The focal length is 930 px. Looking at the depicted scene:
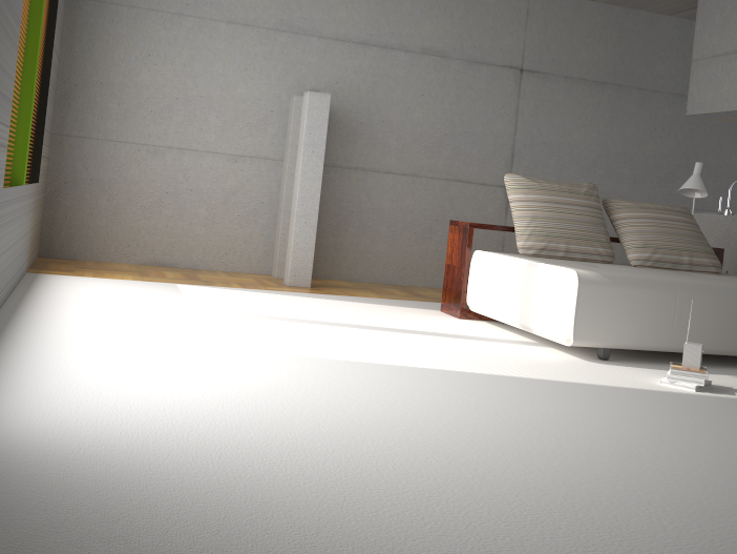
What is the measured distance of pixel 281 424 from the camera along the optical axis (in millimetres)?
3244

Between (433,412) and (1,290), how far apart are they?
2686 mm

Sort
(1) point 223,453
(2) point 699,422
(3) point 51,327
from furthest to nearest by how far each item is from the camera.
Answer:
(3) point 51,327 → (2) point 699,422 → (1) point 223,453

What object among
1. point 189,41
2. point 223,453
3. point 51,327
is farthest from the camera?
point 189,41

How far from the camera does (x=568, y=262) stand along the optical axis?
21.0 ft

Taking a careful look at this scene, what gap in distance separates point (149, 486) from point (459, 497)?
83 cm

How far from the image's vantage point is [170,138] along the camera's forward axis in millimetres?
8489

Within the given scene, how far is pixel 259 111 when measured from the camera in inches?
342

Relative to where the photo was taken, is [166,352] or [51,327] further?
[51,327]

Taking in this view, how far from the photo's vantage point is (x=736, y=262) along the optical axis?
26.6ft

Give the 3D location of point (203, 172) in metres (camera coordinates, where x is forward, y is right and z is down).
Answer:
(8.61, -1.53, -0.97)

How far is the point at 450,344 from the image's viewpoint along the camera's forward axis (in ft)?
18.2

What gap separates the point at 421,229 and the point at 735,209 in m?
3.74

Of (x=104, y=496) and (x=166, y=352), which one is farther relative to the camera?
(x=166, y=352)

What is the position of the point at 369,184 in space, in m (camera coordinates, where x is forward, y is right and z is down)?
(9.06, 0.01, -0.91)

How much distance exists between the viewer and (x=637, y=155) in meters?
9.85

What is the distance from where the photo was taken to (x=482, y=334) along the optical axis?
6119 millimetres

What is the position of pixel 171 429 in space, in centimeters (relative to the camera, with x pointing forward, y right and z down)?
(304, -63, 48)

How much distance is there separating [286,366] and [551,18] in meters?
6.37

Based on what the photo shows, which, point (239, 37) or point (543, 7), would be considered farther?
point (543, 7)

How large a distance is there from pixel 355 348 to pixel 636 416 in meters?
1.62

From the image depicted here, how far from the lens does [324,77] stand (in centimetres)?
882

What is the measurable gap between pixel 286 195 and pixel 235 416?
535 cm
